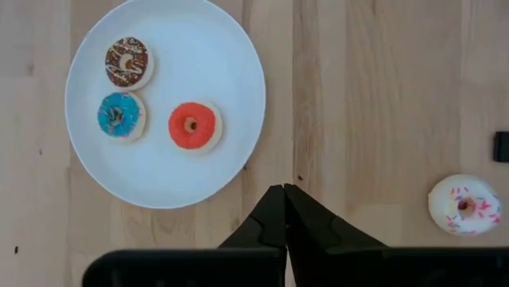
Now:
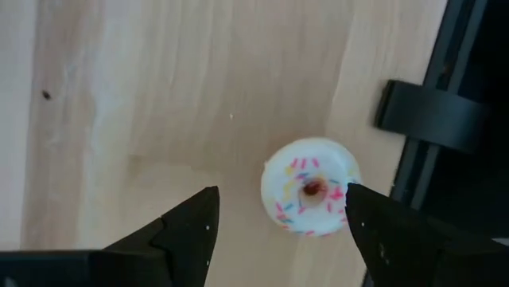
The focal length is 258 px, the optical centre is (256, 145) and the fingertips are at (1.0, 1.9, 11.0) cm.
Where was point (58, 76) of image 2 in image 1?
[305, 167]
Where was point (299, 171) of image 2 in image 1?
[456, 195]
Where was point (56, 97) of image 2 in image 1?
[305, 178]
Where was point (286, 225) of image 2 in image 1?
[454, 229]
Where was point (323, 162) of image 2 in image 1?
[470, 187]
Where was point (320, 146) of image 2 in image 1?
[466, 178]
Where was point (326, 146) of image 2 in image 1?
[469, 178]
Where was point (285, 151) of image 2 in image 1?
[443, 185]
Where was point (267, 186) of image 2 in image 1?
[435, 207]
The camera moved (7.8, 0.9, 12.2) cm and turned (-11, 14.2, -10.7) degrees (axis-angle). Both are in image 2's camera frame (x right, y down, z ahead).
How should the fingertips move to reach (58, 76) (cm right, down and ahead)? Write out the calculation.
In image 1: (305, 167)
Lens distortion: small
Corrected for the turn = (305, 167) rotated by (11, -14.2, 10.7) degrees = (240, 120)
Parallax in x = 240 - 58 = 182 px
Pixels from centre = 240 - 256 = -16 px
Depth = (focal length * move right - pixels from centre * move ahead) / parallax = (258 * 7.8 - (-16) * 12.2) / 182 = (2012.4 - (-195.2)) / 182 = 2207.6 / 182 = 12.1 cm
Right of the camera = (x - centre x) * depth / focal length = (58 - 256) * 12.1 / 258 = -9.3 cm
Down from the camera = (y - centre y) * depth / focal length = (76 - 145) * 12.1 / 258 = -3.2 cm
Offset = (right, down, depth) - fingertips = (-9.3, -3.2, 12.1) - (1.0, 1.9, 11.0) = (-10.3, -5.1, 1.1) cm
Between the fingers? no
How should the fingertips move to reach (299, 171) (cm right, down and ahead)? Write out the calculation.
In image 1: (456, 195)
Lens distortion: small
Corrected for the turn = (456, 195) rotated by (11, -14.2, 10.7) degrees = (359, 167)
Parallax in x = 359 - 299 = 60 px
Pixels from centre = 359 - 256 = 103 px
Depth = (focal length * move right - pixels from centre * move ahead) / parallax = (258 * 7.8 - 103 * 12.2) / 60 = (2012.4 - 1256.6) / 60 = 755.8 / 60 = 12.6 cm
Right of the camera = (x - centre x) * depth / focal length = (299 - 256) * 12.6 / 258 = 2.1 cm
Down from the camera = (y - centre y) * depth / focal length = (171 - 145) * 12.6 / 258 = 1.3 cm
Offset = (right, down, depth) - fingertips = (2.1, 1.3, 12.6) - (1.0, 1.9, 11.0) = (1.1, -0.6, 1.6) cm
Between the fingers? no
